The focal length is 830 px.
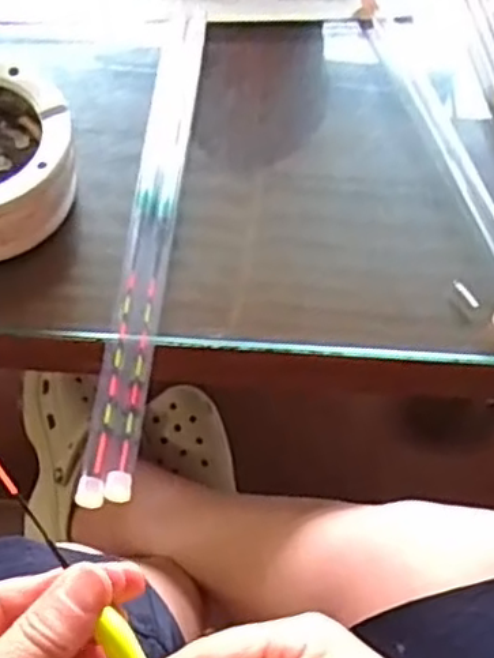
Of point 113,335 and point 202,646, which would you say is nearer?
point 202,646

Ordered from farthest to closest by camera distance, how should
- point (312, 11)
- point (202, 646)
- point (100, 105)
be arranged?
point (312, 11)
point (100, 105)
point (202, 646)

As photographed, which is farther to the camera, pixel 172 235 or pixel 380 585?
pixel 172 235

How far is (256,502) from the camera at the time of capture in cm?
59.7

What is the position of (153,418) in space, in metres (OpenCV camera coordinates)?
(-0.093, 0.089, 0.804)

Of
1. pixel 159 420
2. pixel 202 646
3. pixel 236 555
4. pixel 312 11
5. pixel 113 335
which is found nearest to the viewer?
pixel 202 646

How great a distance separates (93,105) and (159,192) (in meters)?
0.110

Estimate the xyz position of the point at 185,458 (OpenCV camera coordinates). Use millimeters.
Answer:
(-59, 125, 788)

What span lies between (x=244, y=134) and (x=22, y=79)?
0.166 m

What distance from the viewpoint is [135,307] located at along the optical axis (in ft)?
1.749

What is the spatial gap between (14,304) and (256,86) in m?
0.256

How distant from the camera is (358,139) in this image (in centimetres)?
65.6

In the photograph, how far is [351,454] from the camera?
85.1 centimetres

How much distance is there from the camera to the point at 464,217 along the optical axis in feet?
1.999

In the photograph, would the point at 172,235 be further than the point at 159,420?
No

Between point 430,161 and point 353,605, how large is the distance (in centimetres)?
34.3

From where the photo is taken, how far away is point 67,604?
258 millimetres

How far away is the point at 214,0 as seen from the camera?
2.348 feet

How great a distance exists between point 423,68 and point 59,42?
0.285 m

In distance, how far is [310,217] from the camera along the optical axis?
2.012 ft

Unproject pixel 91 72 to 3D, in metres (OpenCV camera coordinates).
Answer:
(-0.120, -0.192, 0.655)

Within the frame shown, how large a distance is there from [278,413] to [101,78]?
1.215ft

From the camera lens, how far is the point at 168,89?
2.089ft
